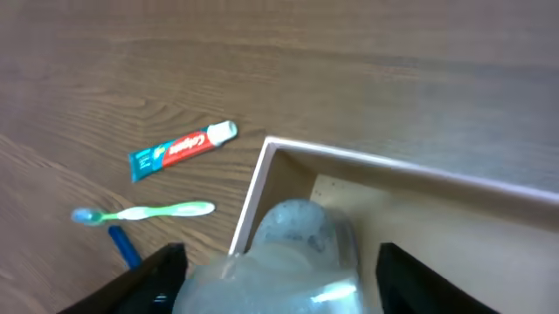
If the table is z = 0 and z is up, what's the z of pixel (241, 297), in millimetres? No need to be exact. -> 162 millimeters
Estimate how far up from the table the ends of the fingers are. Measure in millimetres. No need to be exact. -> 149 millimeters
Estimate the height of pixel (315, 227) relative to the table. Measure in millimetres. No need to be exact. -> 104 millimeters
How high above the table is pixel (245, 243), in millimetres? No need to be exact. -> 99 millimeters
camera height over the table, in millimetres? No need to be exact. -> 241 millimeters
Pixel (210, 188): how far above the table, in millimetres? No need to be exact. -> 0 millimeters
